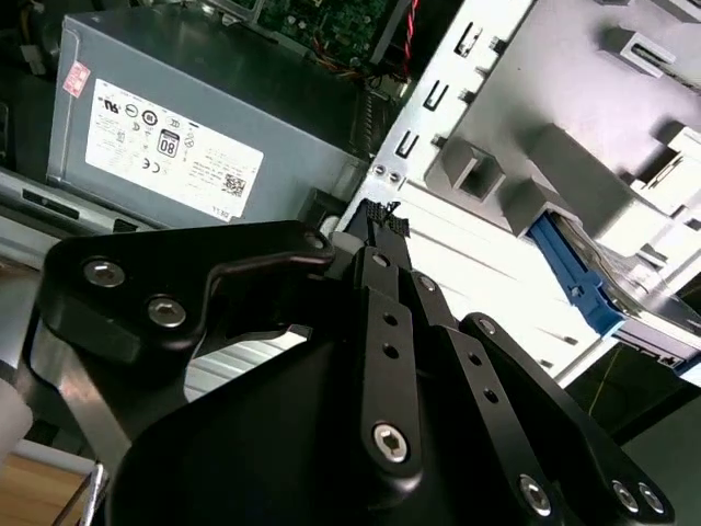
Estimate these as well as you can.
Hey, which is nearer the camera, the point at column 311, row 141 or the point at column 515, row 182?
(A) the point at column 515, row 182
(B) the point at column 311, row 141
B
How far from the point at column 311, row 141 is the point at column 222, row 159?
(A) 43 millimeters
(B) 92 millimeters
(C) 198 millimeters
A
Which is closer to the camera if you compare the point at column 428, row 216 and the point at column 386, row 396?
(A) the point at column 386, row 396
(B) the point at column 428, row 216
A
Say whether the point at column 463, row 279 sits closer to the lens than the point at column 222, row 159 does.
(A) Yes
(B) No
B
